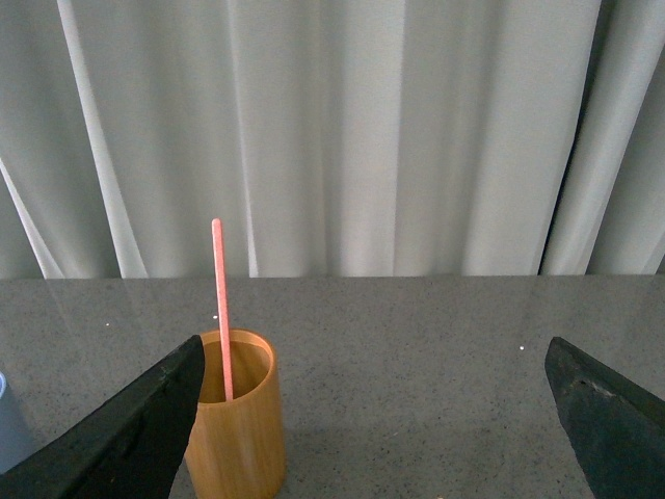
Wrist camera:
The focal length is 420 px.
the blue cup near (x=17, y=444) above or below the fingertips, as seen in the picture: below
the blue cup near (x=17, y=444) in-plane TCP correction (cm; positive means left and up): (27, -23)
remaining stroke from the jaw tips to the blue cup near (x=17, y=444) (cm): 14
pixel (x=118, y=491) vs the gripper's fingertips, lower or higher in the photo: lower
